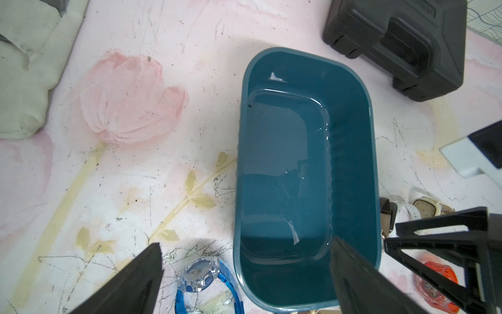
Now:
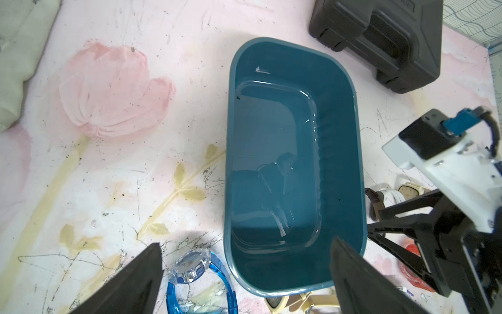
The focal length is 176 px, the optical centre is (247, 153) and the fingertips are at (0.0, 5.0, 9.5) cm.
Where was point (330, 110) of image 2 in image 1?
[344, 119]
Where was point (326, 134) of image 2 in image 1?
[339, 143]
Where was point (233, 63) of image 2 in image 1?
[247, 72]
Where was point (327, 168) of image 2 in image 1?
[339, 178]
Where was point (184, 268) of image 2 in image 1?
[193, 277]
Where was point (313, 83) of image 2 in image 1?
[327, 92]
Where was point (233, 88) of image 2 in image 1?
[245, 96]
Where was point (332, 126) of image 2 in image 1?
[345, 135]
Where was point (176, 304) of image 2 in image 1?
[184, 311]
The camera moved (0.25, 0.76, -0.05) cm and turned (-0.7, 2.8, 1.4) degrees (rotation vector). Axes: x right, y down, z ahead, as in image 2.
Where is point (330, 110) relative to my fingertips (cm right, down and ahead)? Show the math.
In image 1: (344, 119)
Lens distortion: small
Corrected for the turn = (344, 119) rotated by (0.7, -2.8, -1.4) degrees = (332, 115)
Parallax in y = 115 - 110 = 5 px, too small to triangulate
Depth ≈ 25.4 cm
Right of the camera ≈ 12.1 cm
Down from the camera ≈ -5.8 cm
From the fingertips = (right, down, depth) - fingertips = (12.1, -5.8, 25.4) - (0.0, 5.0, 9.5) = (12.1, -10.8, 15.9) cm
Between the fingers? no
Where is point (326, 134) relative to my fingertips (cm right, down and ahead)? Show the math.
In image 1: (339, 143)
Lens distortion: small
Corrected for the turn = (339, 143) rotated by (0.7, -2.8, -1.4) degrees = (328, 139)
Parallax in y = 139 - 134 = 5 px, too small to triangulate
Depth ≈ 26.1 cm
Right of the camera ≈ 11.8 cm
Down from the camera ≈ -2.6 cm
From the fingertips = (right, down, depth) - fingertips = (11.8, -2.6, 26.1) - (0.0, 5.0, 9.5) = (11.8, -7.6, 16.6) cm
Between the fingers? no
